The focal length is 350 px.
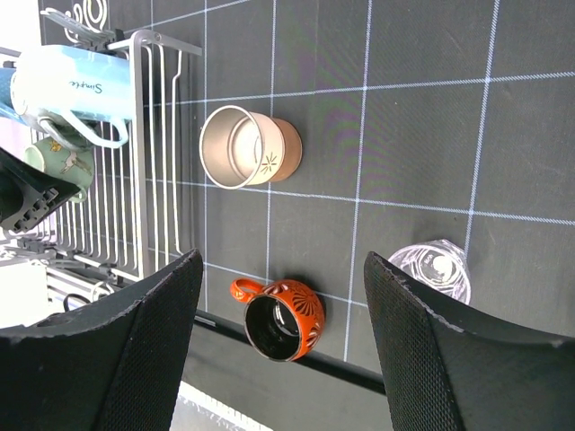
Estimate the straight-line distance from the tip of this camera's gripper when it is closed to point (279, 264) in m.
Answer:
0.272

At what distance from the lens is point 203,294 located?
496mm

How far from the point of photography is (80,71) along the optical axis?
1.267ft

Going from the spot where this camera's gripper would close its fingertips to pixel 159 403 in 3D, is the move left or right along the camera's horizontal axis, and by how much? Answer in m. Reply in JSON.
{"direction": "left", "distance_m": 0.034}

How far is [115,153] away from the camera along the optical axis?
567 millimetres

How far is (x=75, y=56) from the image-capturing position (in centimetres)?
38.8

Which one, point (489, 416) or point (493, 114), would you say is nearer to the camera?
point (489, 416)

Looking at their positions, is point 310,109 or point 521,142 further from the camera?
point 310,109

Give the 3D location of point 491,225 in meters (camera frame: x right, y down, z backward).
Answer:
(0.171, 0.009, -0.293)

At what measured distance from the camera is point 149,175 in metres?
0.528

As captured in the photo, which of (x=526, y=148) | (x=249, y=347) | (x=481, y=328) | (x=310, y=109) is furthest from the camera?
(x=249, y=347)

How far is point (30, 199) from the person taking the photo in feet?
1.353

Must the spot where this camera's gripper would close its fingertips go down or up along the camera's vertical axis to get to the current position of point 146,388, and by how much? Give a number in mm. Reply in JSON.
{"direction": "down", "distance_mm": 27}

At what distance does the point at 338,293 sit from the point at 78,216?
53.1 centimetres

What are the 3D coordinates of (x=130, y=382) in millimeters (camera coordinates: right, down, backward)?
(-36, 39, -80)

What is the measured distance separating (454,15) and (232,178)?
246 mm

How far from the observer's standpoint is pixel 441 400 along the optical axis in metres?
0.074

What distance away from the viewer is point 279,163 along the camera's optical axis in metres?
0.348

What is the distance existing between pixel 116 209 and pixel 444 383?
1.967 ft

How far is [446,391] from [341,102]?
0.317 metres

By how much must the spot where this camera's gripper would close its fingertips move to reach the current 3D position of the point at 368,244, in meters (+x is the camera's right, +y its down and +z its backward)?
(0.083, 0.012, -0.206)

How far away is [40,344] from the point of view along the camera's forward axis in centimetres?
5.1

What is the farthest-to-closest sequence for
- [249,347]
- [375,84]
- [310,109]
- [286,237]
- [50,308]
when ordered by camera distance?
[50,308]
[249,347]
[286,237]
[310,109]
[375,84]

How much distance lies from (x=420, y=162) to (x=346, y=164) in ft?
0.236

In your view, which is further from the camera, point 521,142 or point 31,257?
point 31,257

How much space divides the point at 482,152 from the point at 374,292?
22.3 centimetres

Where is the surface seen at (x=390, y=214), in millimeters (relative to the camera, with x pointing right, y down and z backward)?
(98, -1, -339)
